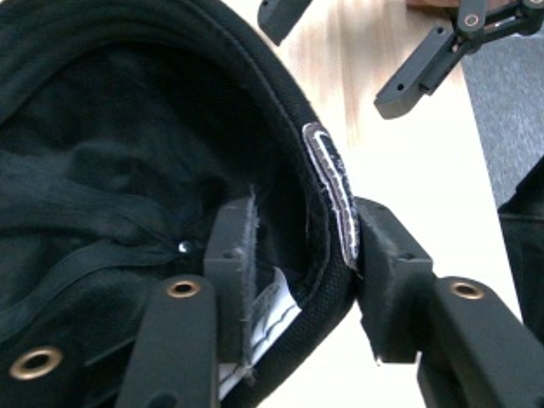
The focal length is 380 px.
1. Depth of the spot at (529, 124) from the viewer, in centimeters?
It's about 105.8 cm away.
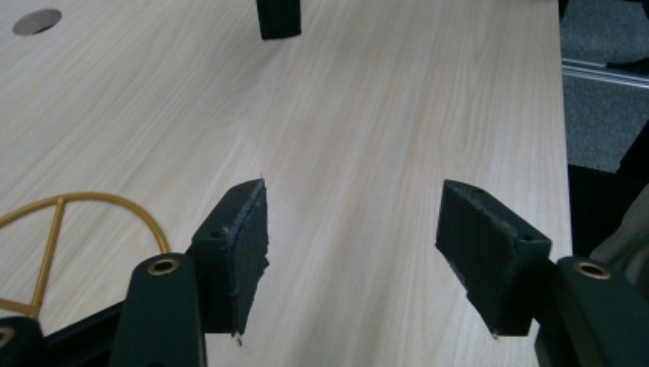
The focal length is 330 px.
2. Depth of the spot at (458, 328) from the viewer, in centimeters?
It's about 17.4 cm away.
